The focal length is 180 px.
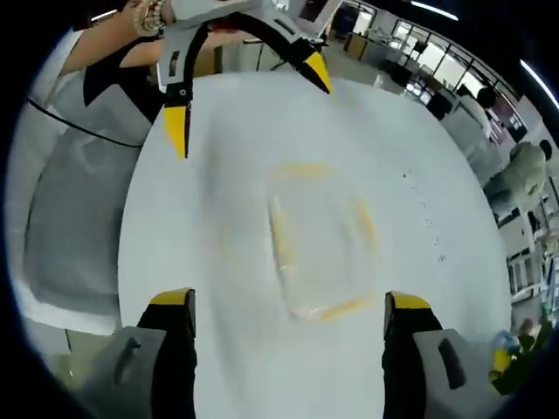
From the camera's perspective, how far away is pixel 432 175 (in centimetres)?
40.5

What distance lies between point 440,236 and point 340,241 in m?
0.275

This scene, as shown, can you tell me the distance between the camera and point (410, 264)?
27.4cm

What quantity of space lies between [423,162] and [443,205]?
0.465 ft

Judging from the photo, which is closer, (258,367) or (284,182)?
(258,367)

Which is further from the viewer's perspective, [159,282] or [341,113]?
[341,113]

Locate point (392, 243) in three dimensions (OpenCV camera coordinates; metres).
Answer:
(0.188, 0.055, 0.287)

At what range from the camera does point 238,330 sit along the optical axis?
20.0cm

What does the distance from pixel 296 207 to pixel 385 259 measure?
0.175m

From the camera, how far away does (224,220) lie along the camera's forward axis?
0.867 ft

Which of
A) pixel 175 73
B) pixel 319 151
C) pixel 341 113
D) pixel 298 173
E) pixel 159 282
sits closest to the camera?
pixel 175 73

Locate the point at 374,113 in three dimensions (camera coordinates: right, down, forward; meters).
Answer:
(0.282, -0.322, 0.485)

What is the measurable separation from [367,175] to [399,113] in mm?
449

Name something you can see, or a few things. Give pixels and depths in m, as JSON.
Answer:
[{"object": "container", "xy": [319, 253], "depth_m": 0.263}]

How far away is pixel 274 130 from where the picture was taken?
365 millimetres

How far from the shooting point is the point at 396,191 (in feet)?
1.128

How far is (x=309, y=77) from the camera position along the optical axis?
15.3 centimetres

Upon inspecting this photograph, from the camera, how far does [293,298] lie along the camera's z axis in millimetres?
230
